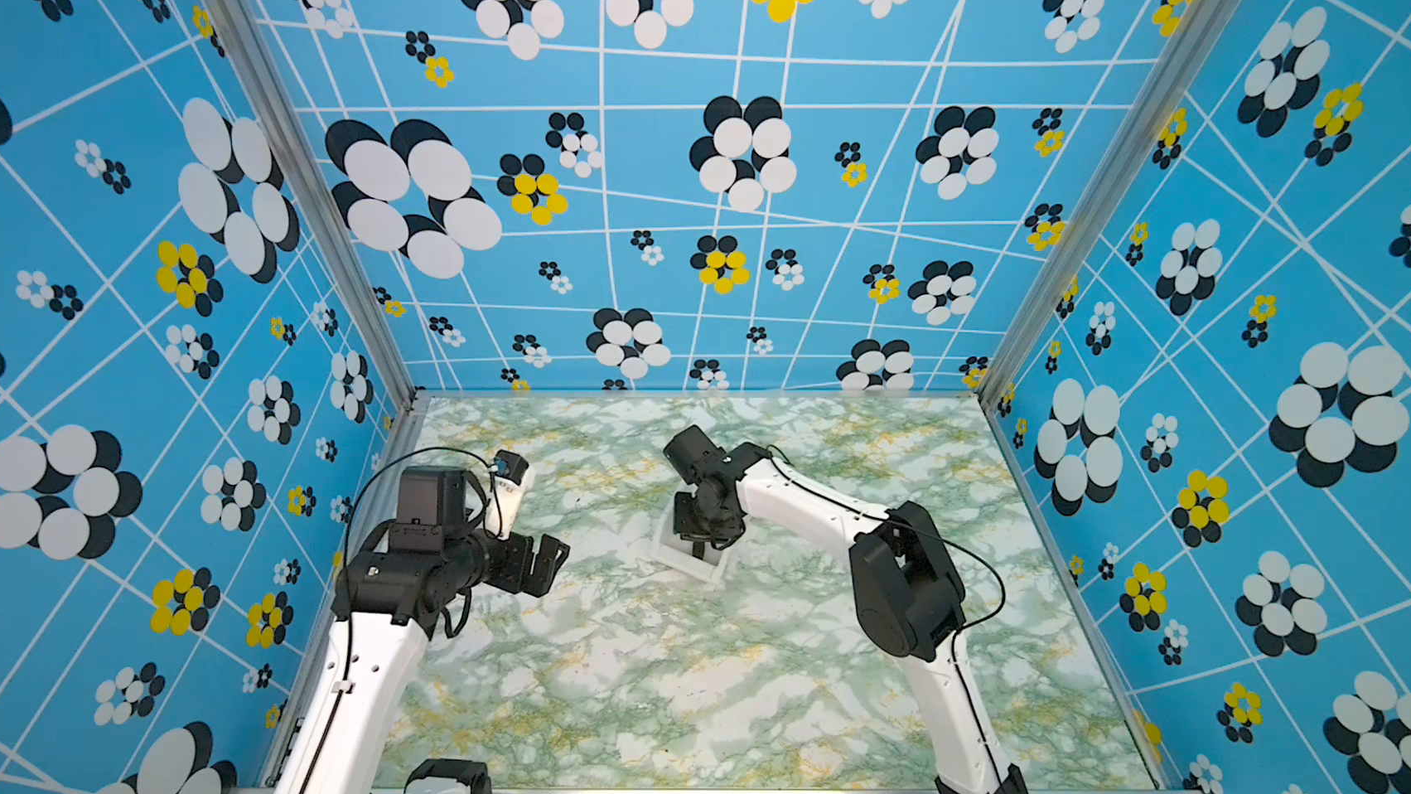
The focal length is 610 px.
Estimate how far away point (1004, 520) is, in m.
1.029
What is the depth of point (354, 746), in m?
0.426
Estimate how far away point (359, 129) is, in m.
0.872
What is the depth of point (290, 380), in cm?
90.1
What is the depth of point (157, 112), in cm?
68.0
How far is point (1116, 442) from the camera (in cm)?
92.6
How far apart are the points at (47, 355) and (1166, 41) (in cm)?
129.8
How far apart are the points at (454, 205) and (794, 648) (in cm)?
86.0
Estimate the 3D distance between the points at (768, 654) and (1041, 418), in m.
0.666
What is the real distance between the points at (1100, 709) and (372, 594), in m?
0.939
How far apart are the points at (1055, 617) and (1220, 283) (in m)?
0.500
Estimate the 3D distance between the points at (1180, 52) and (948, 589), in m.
0.758
